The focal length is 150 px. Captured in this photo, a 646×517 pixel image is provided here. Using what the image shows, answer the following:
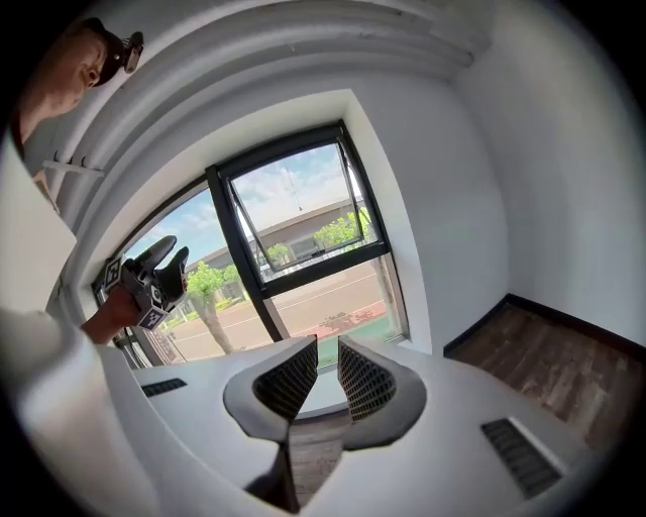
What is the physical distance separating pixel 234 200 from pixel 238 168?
199 millimetres

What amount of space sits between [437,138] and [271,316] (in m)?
1.423

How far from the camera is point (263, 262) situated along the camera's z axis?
0.908 m

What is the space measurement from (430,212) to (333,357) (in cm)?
116.2

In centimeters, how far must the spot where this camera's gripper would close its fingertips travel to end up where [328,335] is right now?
103.7

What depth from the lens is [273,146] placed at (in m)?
0.752

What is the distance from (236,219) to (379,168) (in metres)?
0.837

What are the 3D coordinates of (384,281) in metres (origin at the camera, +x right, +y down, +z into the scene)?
(0.396, 0.136, 1.014)

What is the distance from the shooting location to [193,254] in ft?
2.757

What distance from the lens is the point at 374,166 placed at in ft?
2.291

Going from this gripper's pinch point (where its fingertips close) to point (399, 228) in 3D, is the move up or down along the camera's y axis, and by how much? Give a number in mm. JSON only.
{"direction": "up", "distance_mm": 223}

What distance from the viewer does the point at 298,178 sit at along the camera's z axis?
888mm

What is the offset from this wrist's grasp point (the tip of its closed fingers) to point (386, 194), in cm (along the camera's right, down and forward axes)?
(31.3, -40.2, 61.6)

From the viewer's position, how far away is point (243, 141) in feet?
2.158

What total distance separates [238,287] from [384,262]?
0.970 metres

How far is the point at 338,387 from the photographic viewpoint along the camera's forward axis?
85.5 centimetres

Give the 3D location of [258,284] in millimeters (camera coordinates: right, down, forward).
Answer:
(-408, 136, 861)

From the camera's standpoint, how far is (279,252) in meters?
0.934

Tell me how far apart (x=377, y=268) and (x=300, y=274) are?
1.657 feet

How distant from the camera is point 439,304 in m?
0.715

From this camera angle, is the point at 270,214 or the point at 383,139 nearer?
the point at 383,139

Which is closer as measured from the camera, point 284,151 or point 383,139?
point 383,139

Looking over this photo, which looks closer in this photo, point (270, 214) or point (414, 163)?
point (414, 163)

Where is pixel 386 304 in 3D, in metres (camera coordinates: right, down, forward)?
(0.430, 0.312, 1.046)

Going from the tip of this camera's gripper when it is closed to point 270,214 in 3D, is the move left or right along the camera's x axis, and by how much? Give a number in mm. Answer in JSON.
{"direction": "left", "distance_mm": 352}
